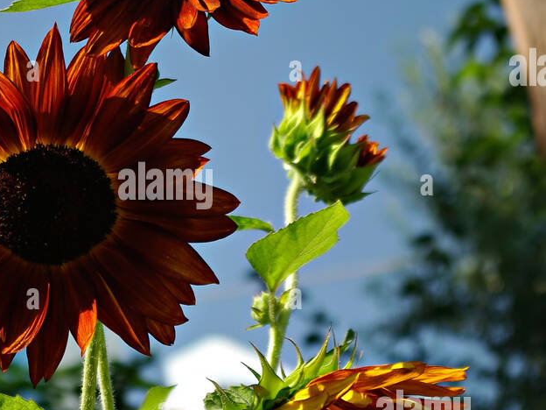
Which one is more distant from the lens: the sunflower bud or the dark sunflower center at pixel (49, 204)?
sunflower bud
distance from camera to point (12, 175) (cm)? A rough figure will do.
60
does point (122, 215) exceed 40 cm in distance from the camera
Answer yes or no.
yes
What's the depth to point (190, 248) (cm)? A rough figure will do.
60
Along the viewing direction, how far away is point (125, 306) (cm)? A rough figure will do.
61
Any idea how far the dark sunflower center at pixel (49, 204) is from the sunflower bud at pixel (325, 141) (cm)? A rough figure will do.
17
